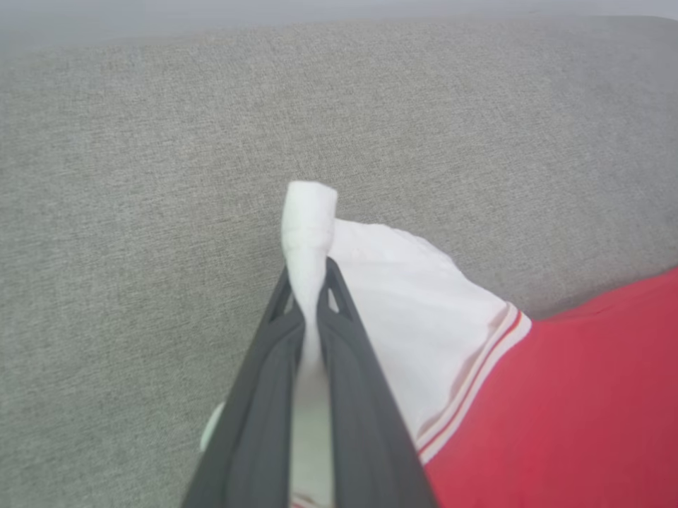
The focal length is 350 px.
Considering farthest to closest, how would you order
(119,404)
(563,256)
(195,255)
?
1. (563,256)
2. (195,255)
3. (119,404)

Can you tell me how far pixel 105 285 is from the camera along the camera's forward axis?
0.161 metres

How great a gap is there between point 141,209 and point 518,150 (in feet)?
0.821

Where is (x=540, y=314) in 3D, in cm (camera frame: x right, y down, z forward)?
(12.1, 3.6, 21.5)

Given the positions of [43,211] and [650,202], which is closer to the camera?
[43,211]

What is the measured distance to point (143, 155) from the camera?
0.186 m

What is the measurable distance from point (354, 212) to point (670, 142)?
1.042ft

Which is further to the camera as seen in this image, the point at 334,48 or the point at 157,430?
the point at 334,48

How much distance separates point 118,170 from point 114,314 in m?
0.078

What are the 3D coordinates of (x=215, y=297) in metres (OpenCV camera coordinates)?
(-0.062, 0.021, 0.171)

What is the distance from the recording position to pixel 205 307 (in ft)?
0.553

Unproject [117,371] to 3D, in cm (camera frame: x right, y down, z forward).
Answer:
(-10.0, 5.3, 15.2)

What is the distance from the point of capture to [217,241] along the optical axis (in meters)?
0.180

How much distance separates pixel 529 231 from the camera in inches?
9.12

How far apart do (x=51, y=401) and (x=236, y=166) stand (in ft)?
0.466

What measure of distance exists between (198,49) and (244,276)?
0.531 ft

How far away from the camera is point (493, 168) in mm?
241

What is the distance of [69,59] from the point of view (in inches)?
7.85

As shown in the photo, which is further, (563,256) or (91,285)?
(563,256)

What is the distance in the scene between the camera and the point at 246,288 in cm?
17.6

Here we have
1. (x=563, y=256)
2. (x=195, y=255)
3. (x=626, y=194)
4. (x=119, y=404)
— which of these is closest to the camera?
(x=119, y=404)

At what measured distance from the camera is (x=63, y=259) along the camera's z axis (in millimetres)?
160

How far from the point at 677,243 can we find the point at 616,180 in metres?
0.068
